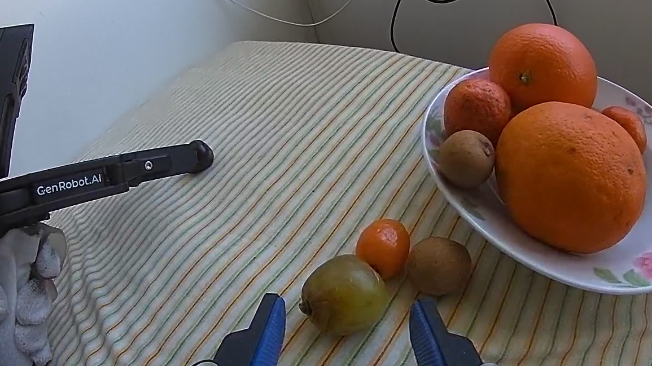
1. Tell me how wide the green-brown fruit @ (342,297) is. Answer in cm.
3.2 centimeters.
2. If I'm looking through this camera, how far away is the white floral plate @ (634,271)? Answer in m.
0.104 meters.
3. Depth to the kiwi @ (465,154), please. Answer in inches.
5.3 inches.
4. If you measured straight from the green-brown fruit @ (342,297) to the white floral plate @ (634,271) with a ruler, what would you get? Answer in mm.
122 millimeters.
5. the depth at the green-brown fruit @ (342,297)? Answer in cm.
12.7 centimeters.
